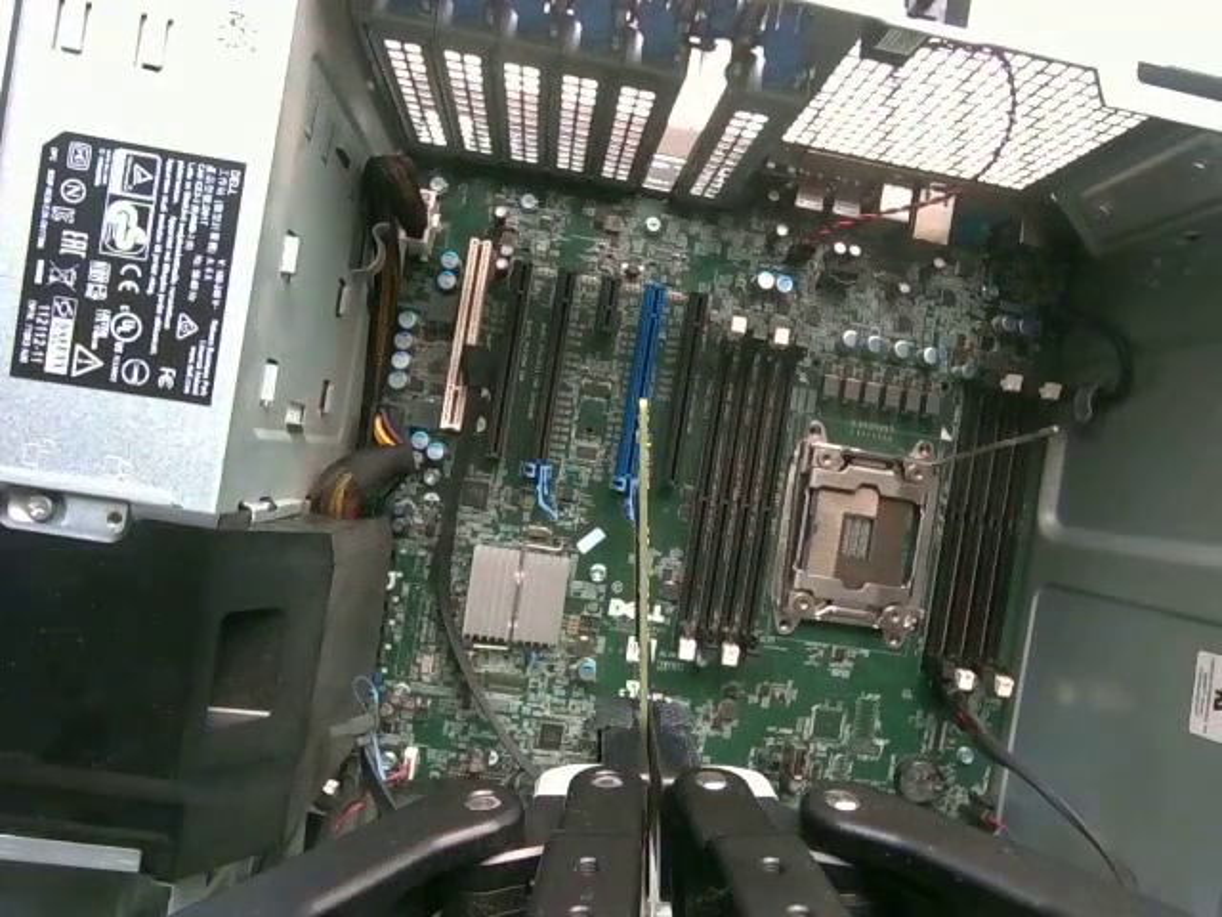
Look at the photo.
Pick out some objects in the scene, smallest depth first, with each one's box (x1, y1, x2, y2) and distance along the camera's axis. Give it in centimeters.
1. black memory slot: [487, 260, 533, 458], 33.9 cm
2. black memory slot: [531, 269, 577, 460], 34.1 cm
3. black memory slot: [596, 275, 621, 334], 34.3 cm
4. black memory slot: [657, 292, 708, 485], 34.6 cm
5. blue expansion slot: [611, 283, 666, 495], 34.7 cm
6. green motherboard: [380, 174, 1062, 812], 35.3 cm
7. black memory slot: [680, 342, 735, 638], 35.4 cm
8. black memory slot: [697, 338, 754, 646], 35.7 cm
9. black memory slot: [731, 353, 796, 650], 35.7 cm
10. black memory slot: [708, 340, 771, 642], 35.9 cm
11. black memory slot: [926, 388, 981, 659], 36.7 cm
12. black memory slot: [962, 395, 1023, 661], 37.0 cm
13. black memory slot: [981, 399, 1043, 663], 37.3 cm

